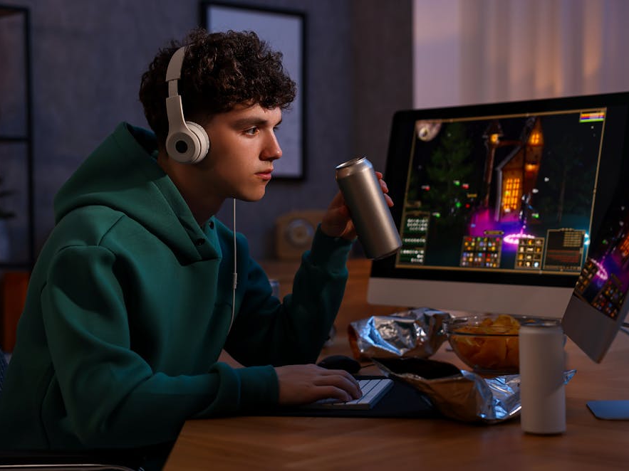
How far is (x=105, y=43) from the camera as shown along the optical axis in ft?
11.7

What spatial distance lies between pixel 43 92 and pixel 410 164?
2.26 meters

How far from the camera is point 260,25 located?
3874 mm

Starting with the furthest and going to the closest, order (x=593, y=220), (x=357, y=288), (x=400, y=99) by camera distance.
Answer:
(x=400, y=99) → (x=357, y=288) → (x=593, y=220)

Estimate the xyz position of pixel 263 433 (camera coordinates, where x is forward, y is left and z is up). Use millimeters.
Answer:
(924, 56, -220)

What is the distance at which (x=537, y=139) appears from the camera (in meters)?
1.53

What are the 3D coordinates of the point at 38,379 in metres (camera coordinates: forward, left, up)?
(1.09, 0.36, -0.19)

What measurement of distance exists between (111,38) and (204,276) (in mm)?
2630

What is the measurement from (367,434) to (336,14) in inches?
136

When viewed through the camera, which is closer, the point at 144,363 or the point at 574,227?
the point at 144,363

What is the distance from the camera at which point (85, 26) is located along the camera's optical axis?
3531 millimetres

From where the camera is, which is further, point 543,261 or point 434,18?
point 434,18

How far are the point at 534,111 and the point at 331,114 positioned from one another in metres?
2.60

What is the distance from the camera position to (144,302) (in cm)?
109

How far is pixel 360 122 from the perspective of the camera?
163 inches

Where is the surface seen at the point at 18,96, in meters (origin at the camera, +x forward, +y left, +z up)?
(3.43, 1.22, 0.57)

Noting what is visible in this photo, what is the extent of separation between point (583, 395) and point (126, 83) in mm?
2879

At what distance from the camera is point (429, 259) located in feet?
5.24

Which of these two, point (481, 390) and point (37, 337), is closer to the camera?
point (481, 390)

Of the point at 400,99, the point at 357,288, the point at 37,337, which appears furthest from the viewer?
the point at 400,99

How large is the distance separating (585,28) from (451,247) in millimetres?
1573

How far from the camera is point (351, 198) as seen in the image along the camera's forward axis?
1.19m

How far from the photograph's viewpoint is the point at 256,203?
3.94 meters
